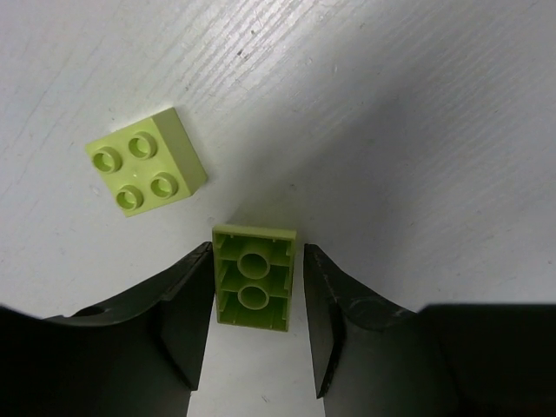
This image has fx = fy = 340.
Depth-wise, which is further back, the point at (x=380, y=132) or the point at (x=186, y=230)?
My answer is the point at (x=186, y=230).

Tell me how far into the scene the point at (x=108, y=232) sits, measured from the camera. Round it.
It's about 0.16 m away.

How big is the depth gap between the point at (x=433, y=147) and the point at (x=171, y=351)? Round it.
0.04 m behind.

